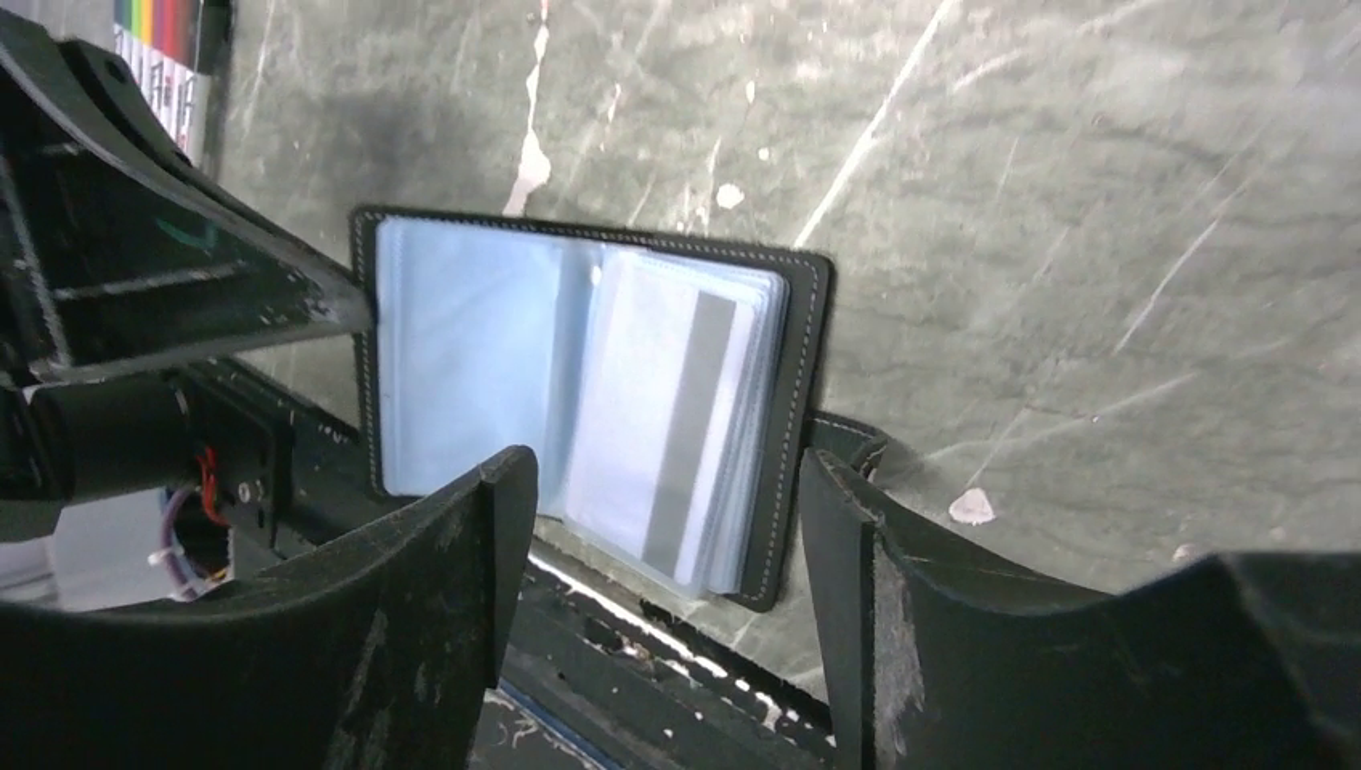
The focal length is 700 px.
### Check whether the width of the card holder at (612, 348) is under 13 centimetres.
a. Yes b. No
a.

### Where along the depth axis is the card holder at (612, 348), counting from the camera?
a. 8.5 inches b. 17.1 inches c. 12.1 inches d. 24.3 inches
a.

